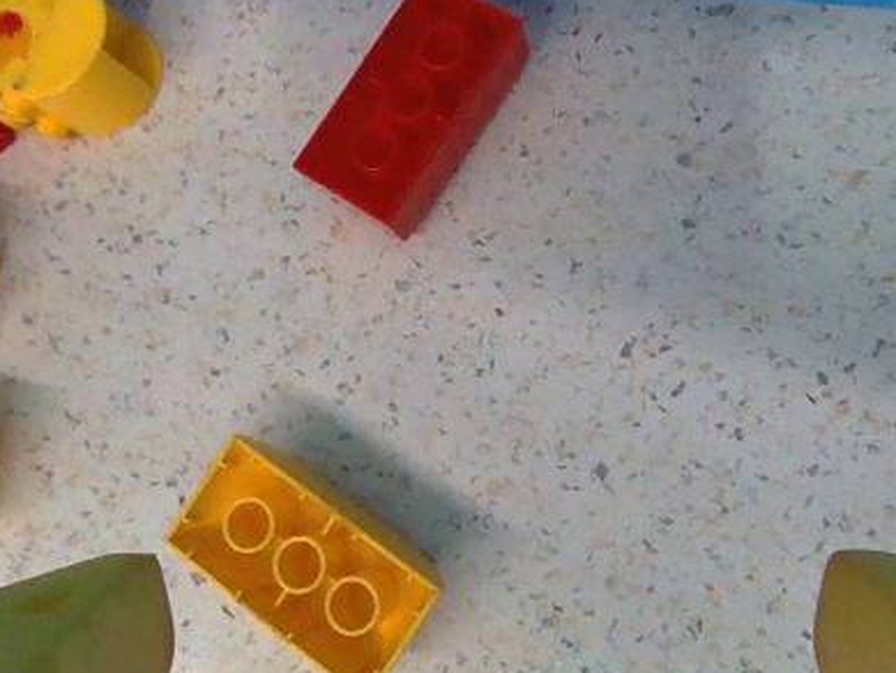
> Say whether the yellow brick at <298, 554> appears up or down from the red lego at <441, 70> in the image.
Down
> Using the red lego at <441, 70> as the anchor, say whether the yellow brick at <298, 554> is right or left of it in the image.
Left
